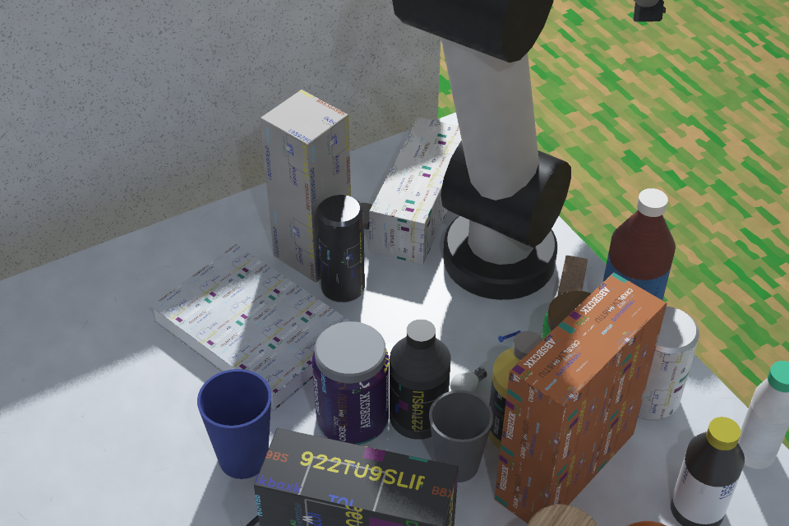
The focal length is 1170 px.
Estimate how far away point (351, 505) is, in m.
0.965
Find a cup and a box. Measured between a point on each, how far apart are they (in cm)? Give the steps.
Cup: at (234, 408), depth: about 123.3 cm
Box: at (577, 397), depth: about 105.0 cm
Offset in the image plane: about 33.5 cm
Depth offset = 123.3 - 105.0 = 18.3 cm
Distance = sqrt(offset in the image plane^2 + depth offset^2) = sqrt(33.5^2 + 18.3^2) = 38.2 cm
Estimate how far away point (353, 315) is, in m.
1.395
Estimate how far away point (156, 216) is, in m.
1.588
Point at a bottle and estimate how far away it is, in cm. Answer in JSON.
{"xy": [767, 418], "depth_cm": 118.6}
